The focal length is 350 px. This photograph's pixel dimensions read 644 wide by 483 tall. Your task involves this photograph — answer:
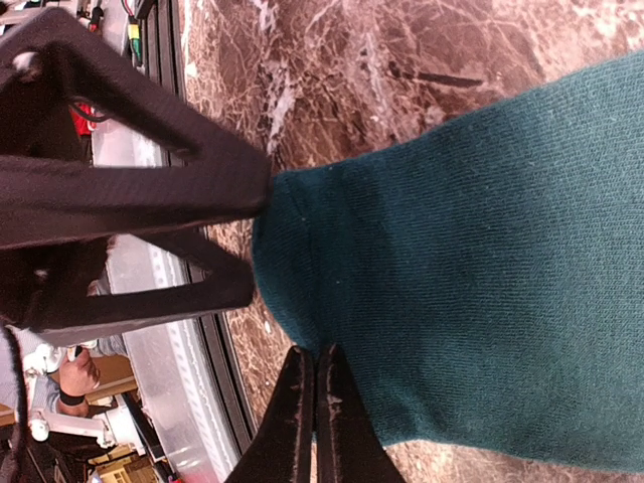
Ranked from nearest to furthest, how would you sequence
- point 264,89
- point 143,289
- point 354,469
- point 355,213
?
point 354,469
point 355,213
point 264,89
point 143,289

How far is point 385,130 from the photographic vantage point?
86 mm

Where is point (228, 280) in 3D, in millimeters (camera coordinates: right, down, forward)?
(-26, 12, 104)

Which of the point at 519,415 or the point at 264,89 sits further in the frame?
the point at 264,89

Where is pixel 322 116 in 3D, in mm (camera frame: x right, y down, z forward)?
(3, -39, 102)

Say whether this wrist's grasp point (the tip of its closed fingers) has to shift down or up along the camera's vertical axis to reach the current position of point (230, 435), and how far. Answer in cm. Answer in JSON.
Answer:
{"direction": "down", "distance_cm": 11.1}

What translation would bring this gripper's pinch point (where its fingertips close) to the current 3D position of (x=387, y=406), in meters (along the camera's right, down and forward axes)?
(0.020, 0.016, 0.007)

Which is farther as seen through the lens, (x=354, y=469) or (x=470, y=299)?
(x=470, y=299)

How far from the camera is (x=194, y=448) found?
1.037 feet

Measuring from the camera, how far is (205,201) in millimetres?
62

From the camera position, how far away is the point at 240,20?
128mm

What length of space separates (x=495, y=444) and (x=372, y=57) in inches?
4.16

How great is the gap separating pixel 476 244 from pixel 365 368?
45 mm

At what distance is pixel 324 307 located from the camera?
0.299 ft

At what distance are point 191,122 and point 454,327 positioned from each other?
0.244ft

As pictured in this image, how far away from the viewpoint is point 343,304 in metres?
0.09

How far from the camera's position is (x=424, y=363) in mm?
80

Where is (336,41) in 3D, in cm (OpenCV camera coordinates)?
(0.7, -6.1, 9.2)

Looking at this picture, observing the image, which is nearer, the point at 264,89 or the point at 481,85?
the point at 481,85

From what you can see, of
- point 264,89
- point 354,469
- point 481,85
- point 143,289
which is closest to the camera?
point 354,469

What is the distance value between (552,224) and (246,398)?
7.15 inches

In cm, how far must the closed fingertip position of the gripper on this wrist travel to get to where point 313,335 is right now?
1.0

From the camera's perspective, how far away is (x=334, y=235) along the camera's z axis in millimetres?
91

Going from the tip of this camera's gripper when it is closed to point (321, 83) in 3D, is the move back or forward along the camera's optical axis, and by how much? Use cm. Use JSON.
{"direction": "forward", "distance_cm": 2.0}

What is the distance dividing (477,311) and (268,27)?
0.12m

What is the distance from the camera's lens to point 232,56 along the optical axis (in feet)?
0.45

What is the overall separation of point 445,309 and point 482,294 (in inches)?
0.41
